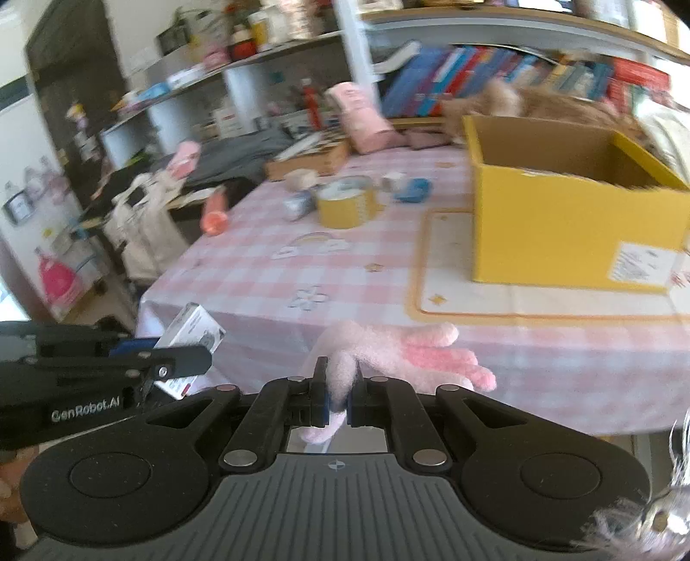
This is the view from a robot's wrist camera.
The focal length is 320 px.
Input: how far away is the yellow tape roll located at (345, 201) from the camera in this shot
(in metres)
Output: about 0.401 metres
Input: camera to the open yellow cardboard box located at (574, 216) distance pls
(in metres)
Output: about 0.207 metres
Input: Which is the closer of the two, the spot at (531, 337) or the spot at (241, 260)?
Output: the spot at (531, 337)
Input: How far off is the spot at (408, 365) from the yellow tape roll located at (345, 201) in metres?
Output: about 0.301 metres
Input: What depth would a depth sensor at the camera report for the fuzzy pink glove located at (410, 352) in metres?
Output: about 0.153 metres
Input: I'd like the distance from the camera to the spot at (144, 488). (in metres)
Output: about 0.042 metres
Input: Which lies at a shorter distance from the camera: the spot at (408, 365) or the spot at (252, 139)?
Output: the spot at (408, 365)
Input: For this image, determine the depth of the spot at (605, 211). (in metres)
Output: about 0.191 metres
